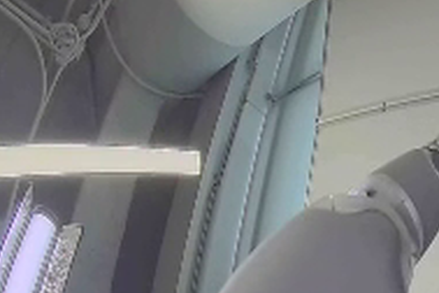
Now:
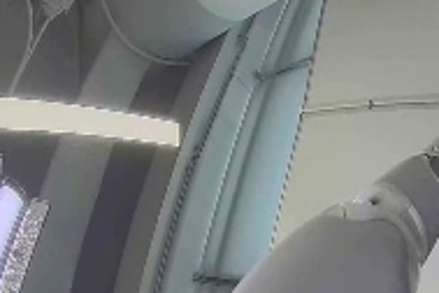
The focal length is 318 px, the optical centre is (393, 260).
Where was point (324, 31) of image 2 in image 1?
[331, 43]
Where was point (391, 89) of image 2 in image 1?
[404, 88]
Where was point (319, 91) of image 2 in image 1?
[332, 102]
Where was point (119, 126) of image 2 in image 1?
[140, 161]
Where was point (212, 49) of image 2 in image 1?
[223, 78]
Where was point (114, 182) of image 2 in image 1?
[140, 216]
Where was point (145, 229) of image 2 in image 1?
[172, 259]
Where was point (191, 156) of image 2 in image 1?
[212, 184]
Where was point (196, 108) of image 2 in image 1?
[213, 136]
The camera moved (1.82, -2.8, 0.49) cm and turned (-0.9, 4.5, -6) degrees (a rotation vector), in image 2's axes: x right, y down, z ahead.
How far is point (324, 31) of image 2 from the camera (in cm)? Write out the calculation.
Same point in image 1: (331, 43)
Lens distortion: too large to triangulate
Estimated depth ≈ 158.7 cm
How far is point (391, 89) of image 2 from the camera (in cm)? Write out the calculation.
Same point in image 1: (404, 88)
Lens distortion: too large to triangulate
Estimated depth ≈ 135.2 cm
